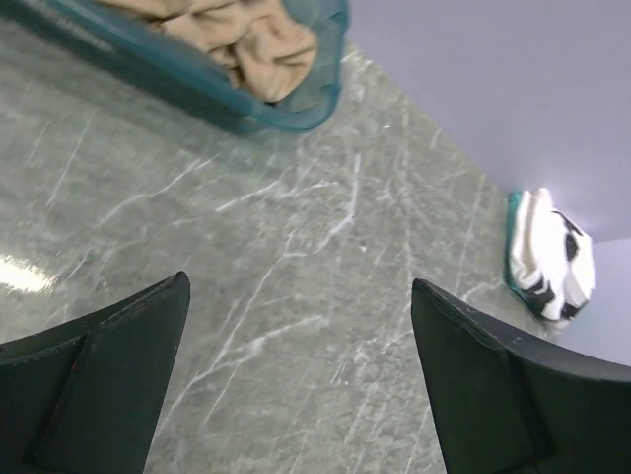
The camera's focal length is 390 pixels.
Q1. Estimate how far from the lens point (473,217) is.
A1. 68 cm

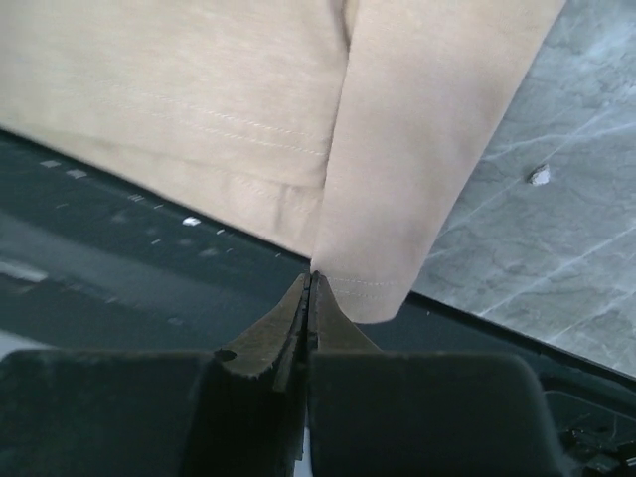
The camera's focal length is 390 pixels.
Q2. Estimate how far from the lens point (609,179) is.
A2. 15 cm

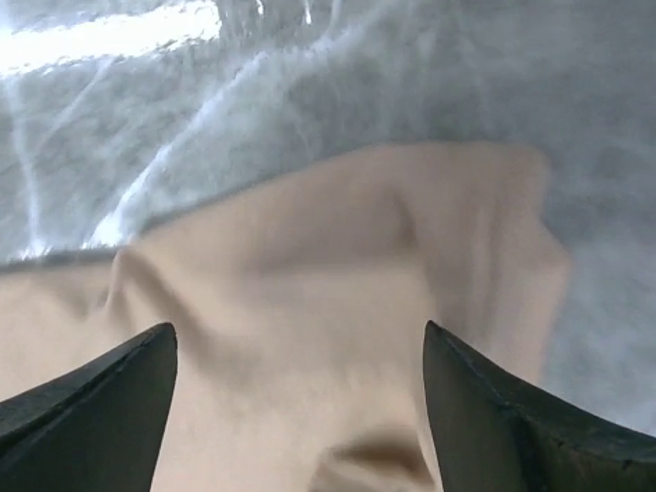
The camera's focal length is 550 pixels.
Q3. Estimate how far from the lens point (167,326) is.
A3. 14 cm

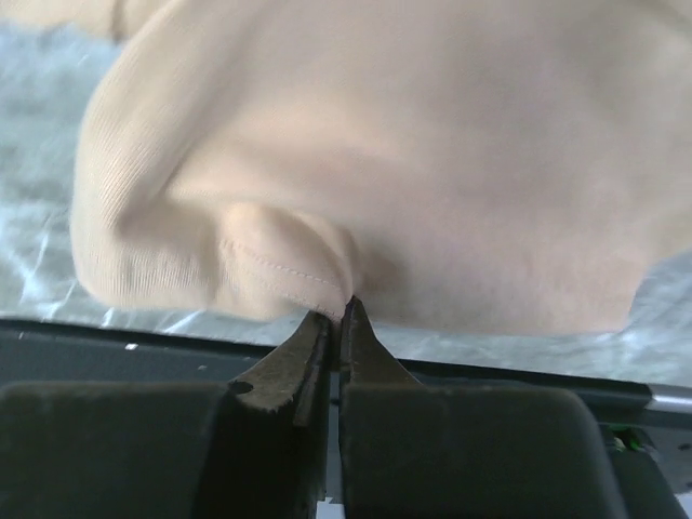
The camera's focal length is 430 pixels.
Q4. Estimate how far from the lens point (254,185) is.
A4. 12 cm

